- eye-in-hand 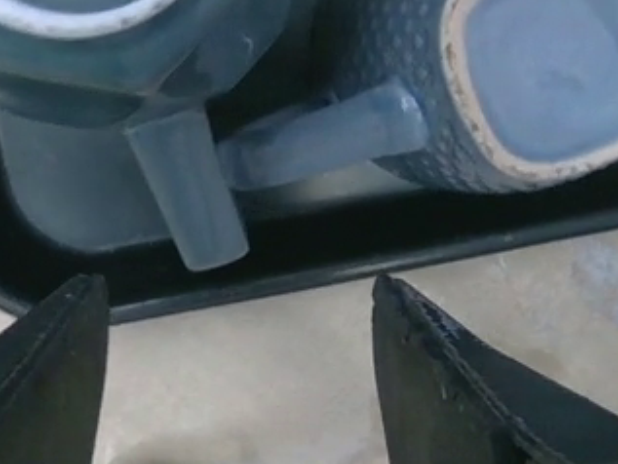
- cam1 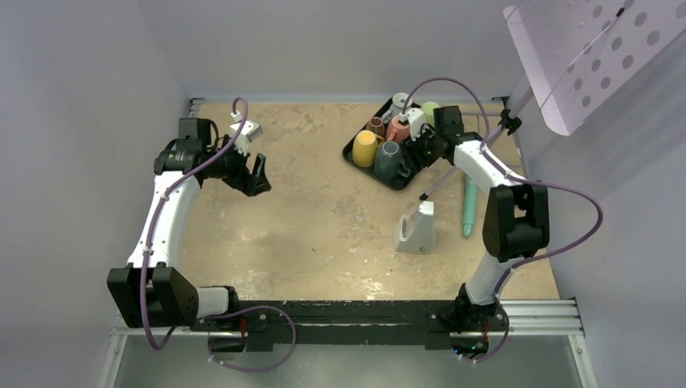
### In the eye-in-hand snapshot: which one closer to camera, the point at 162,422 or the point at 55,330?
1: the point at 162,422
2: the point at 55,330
2: the point at 55,330

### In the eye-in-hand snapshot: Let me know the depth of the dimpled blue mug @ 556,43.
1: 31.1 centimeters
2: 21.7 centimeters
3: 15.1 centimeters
3: 15.1 centimeters

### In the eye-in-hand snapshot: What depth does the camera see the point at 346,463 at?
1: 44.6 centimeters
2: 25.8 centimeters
2: 25.8 centimeters

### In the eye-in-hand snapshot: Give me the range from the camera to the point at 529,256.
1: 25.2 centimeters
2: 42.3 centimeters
1: 25.2 centimeters

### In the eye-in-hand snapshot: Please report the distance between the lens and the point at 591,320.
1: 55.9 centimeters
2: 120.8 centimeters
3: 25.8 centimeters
3: 25.8 centimeters

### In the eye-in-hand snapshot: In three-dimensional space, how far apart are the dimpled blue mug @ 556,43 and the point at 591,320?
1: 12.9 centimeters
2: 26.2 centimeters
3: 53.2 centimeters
1: 12.9 centimeters

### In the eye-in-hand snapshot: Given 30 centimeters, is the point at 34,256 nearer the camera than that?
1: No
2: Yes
2: Yes

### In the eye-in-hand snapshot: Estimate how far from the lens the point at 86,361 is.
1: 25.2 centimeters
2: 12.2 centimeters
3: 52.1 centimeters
2: 12.2 centimeters

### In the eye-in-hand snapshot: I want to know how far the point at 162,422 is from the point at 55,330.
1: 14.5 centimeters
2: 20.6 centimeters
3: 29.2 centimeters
1: 14.5 centimeters

